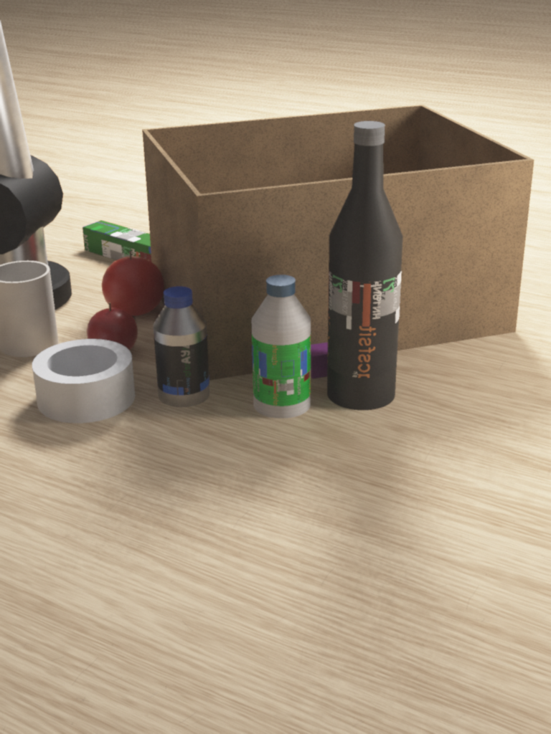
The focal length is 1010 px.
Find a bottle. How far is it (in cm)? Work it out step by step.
Pixel: (364, 284)
Edges: (358, 409), (371, 121)
Size in pixels = sqrt((371 - 358)**2 + (409 - 121)**2) = 288 px
Actual size ~ 30.5 cm
Depth = focal length * actual size / size in pixels = 1010 * 30.5 / 288 = 107.0 cm
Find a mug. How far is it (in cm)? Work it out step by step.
Pixel: (26, 309)
Edges: (29, 261), (29, 356)
Size in pixels = 356 - 261 = 95 px
Actual size ~ 11.9 cm
Depth = focal length * actual size / size in pixels = 1010 * 11.9 / 95 = 126.5 cm
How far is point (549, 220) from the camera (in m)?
1.64
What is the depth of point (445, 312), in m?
1.22
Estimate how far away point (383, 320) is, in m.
1.05
